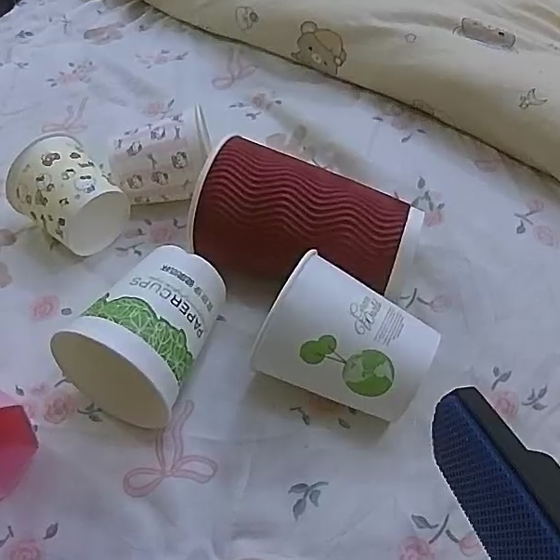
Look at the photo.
Q1. Would the paper cup at <332, 336> have a bigger row number than the red ribbed cup at <265, 206> in an image array where row 0 is the top?
A1. yes

Q2. When a scanner sweeps this picture from top to bottom, does it reach the red ribbed cup at <265, 206> earlier than the paper cup at <332, 336>?
A2. yes

